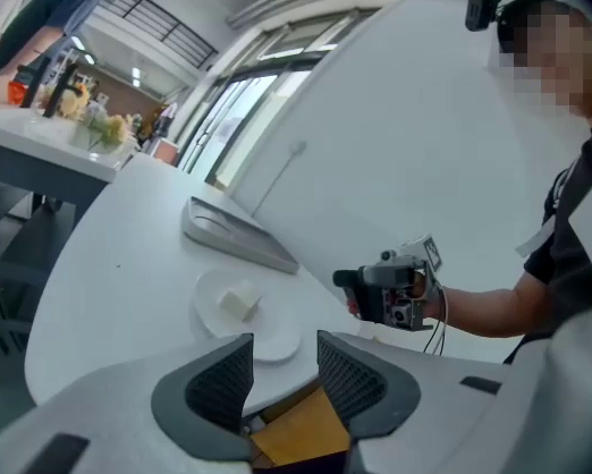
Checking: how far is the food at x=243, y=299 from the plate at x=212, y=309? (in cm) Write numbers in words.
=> four centimetres
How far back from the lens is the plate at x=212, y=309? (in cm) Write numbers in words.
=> nineteen centimetres
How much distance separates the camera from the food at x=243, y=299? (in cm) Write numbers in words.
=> twenty-one centimetres
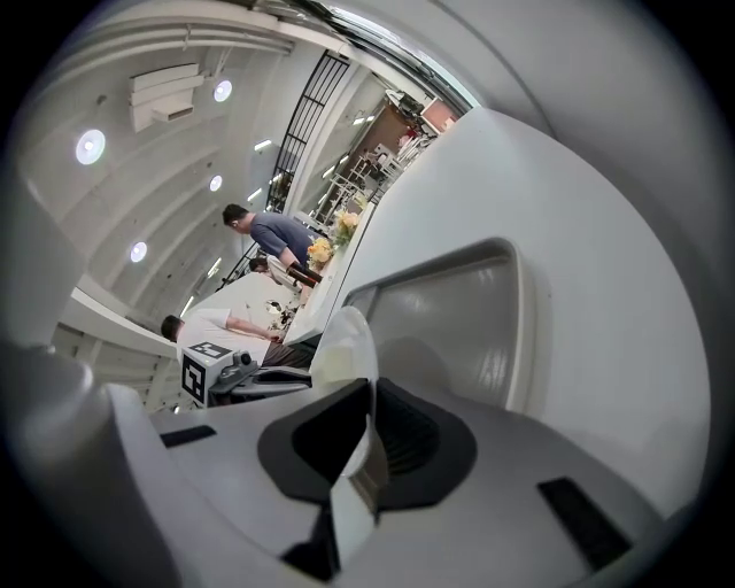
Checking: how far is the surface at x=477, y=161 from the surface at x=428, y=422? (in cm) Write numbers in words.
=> thirty-nine centimetres
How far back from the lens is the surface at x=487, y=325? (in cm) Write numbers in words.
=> eleven centimetres
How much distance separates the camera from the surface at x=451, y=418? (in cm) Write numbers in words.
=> six centimetres
